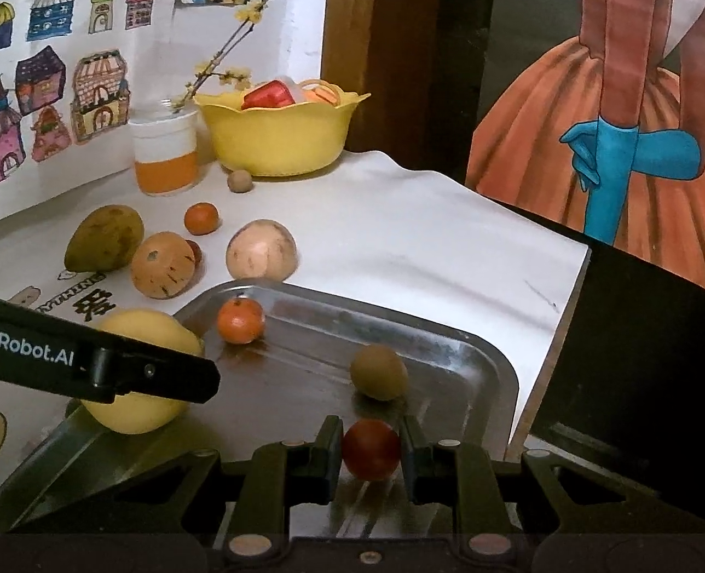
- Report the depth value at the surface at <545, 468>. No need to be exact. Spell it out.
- Seven centimetres.
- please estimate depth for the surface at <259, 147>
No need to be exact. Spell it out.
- Forty-three centimetres.
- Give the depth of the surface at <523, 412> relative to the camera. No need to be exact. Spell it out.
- Twenty centimetres.
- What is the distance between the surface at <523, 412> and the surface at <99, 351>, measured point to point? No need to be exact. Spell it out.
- Twenty centimetres.
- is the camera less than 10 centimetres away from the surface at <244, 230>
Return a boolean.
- False
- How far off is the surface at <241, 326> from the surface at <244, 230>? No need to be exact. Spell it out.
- Eight centimetres.
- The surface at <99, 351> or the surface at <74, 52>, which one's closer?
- The surface at <99, 351>.
